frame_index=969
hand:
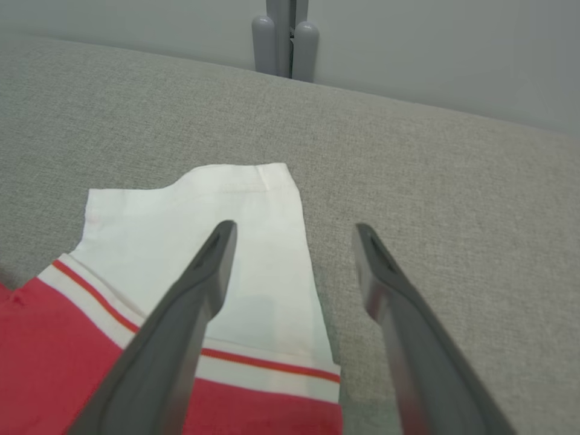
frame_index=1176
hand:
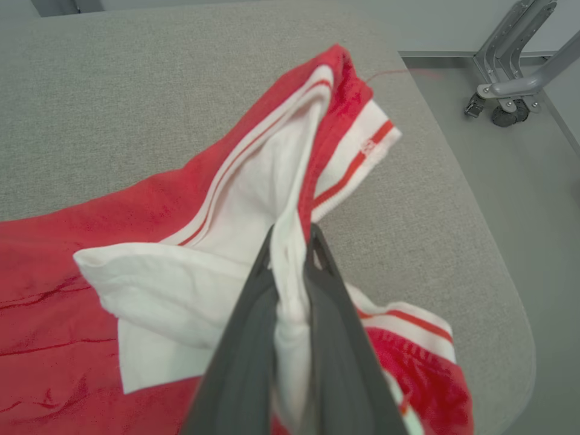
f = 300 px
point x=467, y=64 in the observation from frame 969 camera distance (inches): 17
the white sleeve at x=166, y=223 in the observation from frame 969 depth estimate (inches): 7
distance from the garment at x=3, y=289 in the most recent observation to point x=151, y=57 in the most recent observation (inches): 9
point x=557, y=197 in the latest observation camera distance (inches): 26
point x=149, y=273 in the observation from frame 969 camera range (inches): 6
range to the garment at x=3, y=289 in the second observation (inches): 7
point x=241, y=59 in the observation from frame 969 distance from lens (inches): 21
